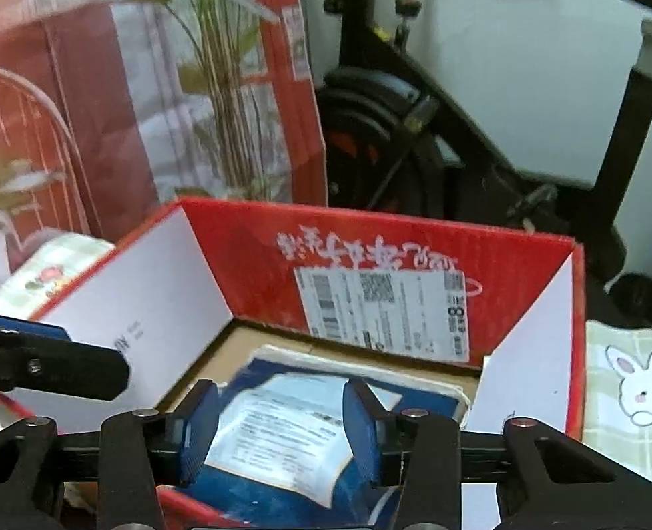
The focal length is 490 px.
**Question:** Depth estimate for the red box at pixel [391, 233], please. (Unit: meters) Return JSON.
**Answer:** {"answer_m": 0.331}

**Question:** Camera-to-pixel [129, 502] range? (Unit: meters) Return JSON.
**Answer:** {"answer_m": 0.061}

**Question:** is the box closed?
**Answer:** no, it's open

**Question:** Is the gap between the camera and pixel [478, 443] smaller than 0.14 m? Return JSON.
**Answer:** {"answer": true}

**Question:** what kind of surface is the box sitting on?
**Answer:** a pale checked cloth with a bunny print

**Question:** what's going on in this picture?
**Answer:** a black robot gripper reaches over an open red and white box holding a blue package with a white label, with patterned fabric and a black exercise-bike-like machine behind it.

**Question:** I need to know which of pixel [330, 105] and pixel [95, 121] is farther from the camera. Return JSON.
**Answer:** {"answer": "pixel [330, 105]"}

